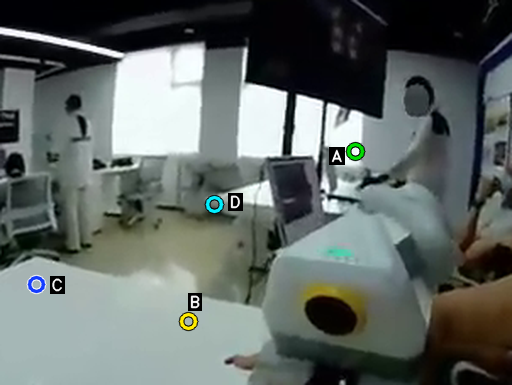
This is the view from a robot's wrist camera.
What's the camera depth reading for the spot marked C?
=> About 86 cm.
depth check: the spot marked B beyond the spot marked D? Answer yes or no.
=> No.
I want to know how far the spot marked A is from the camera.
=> About 462 cm.
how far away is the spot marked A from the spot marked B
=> About 422 cm.
